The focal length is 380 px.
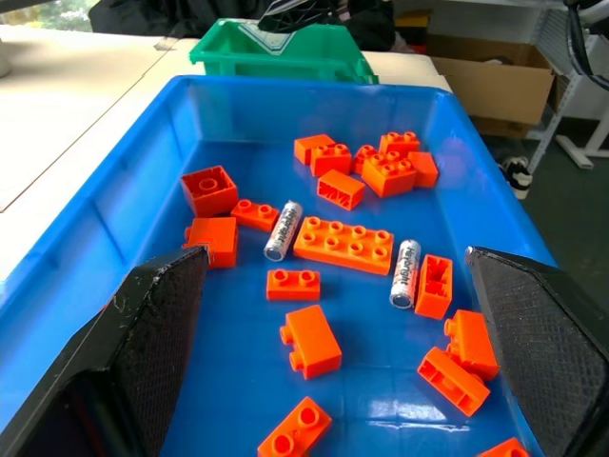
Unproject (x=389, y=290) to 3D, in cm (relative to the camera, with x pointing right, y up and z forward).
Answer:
(5.2, -3.6, 22.6)

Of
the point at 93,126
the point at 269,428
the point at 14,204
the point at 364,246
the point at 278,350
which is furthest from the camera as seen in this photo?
the point at 93,126

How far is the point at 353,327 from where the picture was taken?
0.21m

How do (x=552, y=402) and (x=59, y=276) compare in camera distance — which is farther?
(x=59, y=276)

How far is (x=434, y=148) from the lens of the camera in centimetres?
31.3

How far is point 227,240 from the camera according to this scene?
9.11 inches

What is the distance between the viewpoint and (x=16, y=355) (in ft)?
0.47

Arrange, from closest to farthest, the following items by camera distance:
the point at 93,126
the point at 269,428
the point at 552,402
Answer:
the point at 552,402, the point at 269,428, the point at 93,126

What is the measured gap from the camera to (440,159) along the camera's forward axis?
0.982 ft

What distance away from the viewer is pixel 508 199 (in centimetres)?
20.7

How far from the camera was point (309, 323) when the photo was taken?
19.1cm

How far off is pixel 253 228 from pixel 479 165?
0.504 feet

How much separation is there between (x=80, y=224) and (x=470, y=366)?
0.20 metres

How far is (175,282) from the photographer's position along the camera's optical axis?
76mm

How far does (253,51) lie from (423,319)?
0.34 m

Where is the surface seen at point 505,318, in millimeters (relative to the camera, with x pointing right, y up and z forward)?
(45, -19, 82)

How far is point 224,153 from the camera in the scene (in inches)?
13.02

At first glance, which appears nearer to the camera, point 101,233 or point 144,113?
point 101,233

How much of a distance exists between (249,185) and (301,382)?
0.17m

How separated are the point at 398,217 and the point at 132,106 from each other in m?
0.33

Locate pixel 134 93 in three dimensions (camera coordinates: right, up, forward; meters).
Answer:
(-0.202, 0.165, 0.448)

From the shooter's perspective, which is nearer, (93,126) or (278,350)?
(278,350)

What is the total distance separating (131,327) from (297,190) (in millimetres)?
239
